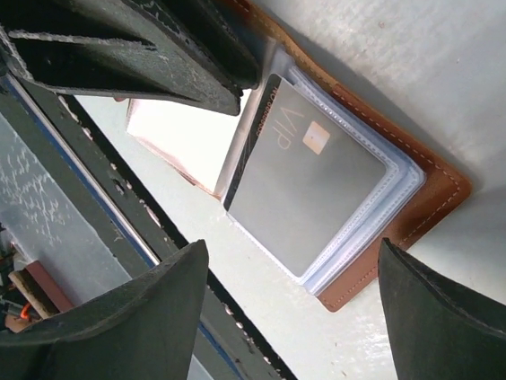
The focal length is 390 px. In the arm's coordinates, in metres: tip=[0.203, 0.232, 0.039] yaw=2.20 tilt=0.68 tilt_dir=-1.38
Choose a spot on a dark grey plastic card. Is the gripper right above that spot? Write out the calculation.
Dark grey plastic card: at (309, 173)
Going straight down, the gripper lands at: (320, 223)
Gap right in the picture ≈ -0.006 m
Gap up in the picture ≈ 0.022 m
Picture right, in the arm's axes = (cos(yaw), sin(yaw)) = (cos(2.20), sin(2.20)) = (-0.589, 0.808)
Picture up, in the arm's axes = (-sin(yaw), cos(yaw)) = (-0.808, -0.589)
Move = gap right × picture right + gap up × picture up = -0.006 × (-0.589, 0.808) + 0.022 × (-0.808, -0.589) = (-0.014, -0.018) m
Target = tip + move = (0.203, 0.232) + (-0.014, -0.018) = (0.189, 0.214) m
Distance to move = √((-0.014)² + (-0.018)²) = 0.023 m
Lined up (within 0.02 m)? 0.023 ≥ 0.02, so no
